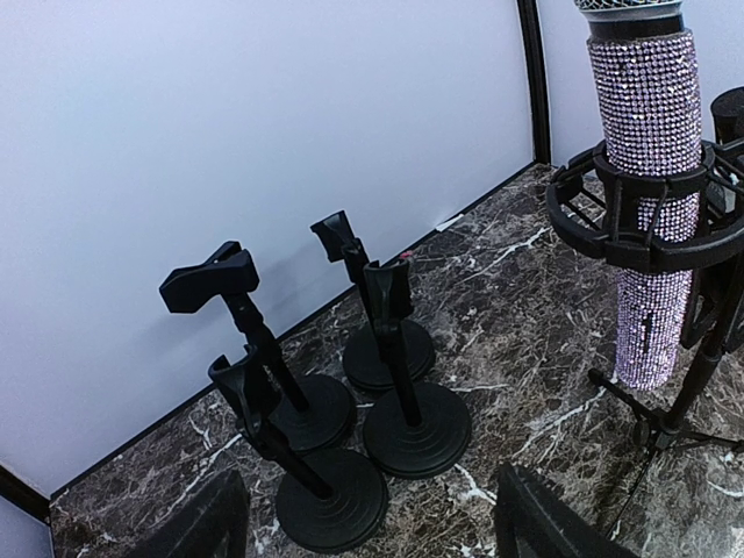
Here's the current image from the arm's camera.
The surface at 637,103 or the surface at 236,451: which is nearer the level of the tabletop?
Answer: the surface at 236,451
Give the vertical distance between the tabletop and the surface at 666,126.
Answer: 31.9 cm
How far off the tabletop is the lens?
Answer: 36.5 cm
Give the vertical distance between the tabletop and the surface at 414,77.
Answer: 25.6 cm
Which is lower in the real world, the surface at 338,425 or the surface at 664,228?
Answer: the surface at 338,425
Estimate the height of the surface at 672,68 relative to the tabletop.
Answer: 34.0 cm
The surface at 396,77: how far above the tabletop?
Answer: 26.5 cm
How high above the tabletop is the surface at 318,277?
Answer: 3.6 cm
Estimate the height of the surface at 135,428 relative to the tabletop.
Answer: 0.0 cm
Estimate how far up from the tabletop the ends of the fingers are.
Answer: 26.9 cm
